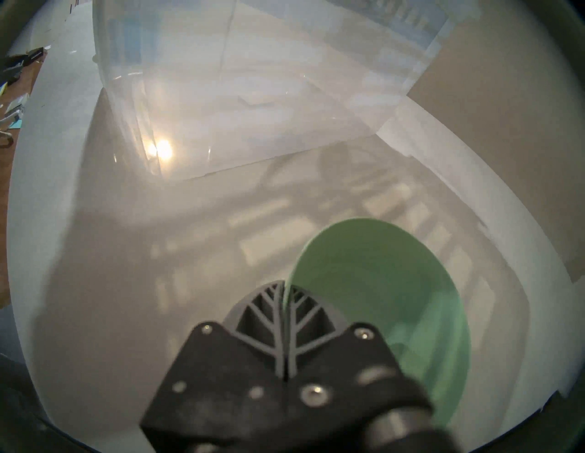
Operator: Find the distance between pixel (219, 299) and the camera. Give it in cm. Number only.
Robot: 13.8
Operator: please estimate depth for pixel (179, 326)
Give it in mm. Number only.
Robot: 121
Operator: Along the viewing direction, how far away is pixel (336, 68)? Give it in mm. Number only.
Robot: 170
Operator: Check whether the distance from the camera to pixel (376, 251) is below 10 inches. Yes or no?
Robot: yes
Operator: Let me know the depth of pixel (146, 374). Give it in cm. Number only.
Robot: 10.1
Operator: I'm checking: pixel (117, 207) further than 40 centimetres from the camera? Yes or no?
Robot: no
